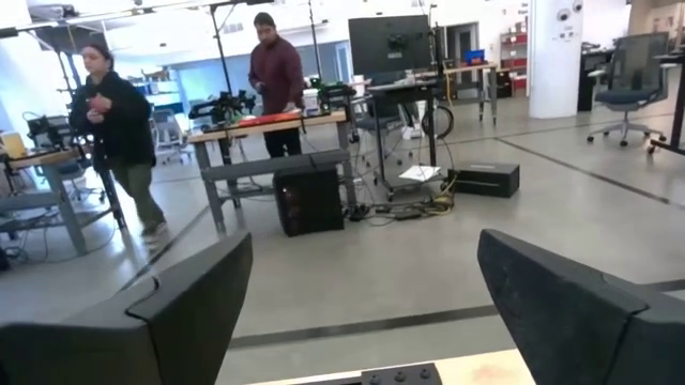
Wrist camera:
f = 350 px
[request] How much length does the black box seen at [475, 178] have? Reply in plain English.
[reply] around 49.0 cm
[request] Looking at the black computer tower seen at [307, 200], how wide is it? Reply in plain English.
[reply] Around 46.7 cm across.
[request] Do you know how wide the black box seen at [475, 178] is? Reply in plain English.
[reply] Maybe 28.9 cm.
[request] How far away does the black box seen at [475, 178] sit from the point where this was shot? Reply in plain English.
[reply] About 305.6 cm from the camera.
